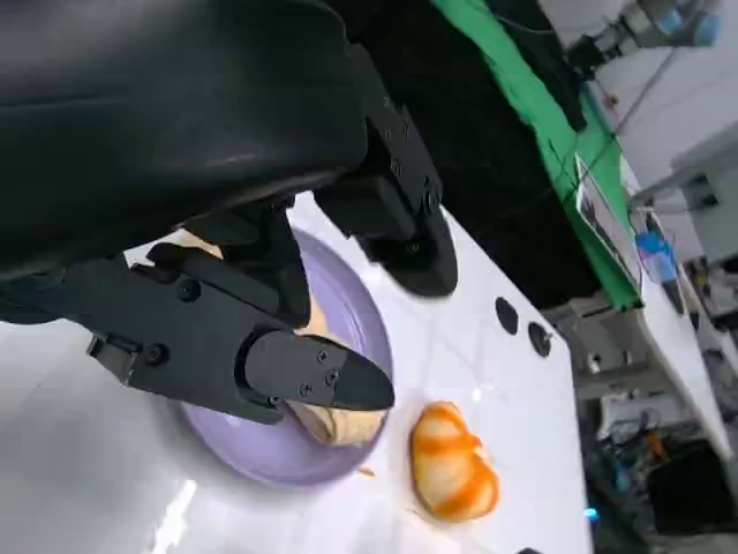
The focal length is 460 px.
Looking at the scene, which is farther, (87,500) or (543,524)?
(543,524)

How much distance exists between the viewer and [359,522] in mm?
336

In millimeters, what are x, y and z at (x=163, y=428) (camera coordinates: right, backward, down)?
(-125, -266, 89)

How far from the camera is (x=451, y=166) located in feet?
2.86

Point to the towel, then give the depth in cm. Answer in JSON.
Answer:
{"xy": [339, 424], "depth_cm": 30.3}

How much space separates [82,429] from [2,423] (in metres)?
0.03

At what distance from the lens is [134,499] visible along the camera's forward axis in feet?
0.79

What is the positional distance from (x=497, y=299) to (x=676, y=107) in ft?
5.13

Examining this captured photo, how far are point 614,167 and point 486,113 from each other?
61.5 centimetres

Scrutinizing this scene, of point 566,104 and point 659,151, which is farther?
point 659,151

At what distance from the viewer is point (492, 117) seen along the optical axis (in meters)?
0.80

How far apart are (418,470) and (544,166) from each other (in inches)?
24.79

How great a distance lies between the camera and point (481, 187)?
0.88 m

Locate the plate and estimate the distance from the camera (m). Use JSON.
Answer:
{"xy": [248, 444], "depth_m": 0.294}

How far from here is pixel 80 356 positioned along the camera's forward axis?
9.88 inches

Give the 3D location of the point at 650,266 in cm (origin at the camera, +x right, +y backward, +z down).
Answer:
(71.2, -116.4, -3.3)

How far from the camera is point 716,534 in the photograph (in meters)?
1.67

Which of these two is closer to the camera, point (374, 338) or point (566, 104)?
point (374, 338)

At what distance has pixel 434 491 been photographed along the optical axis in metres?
0.38
